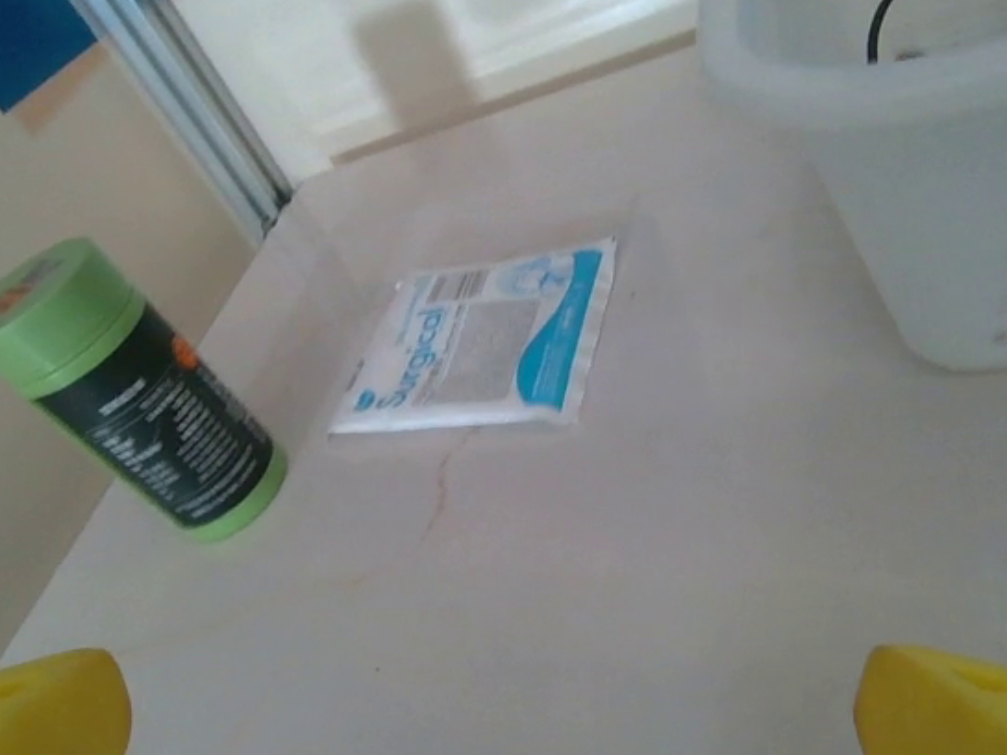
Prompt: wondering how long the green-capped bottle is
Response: I'd say 11.4 cm.

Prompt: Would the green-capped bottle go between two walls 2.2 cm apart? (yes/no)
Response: No

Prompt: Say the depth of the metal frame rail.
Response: Depth: 48.6 cm.

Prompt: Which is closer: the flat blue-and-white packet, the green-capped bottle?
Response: The green-capped bottle is nearer.

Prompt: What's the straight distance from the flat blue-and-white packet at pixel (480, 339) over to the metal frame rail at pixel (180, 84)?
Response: The distance is about 34.8 cm.

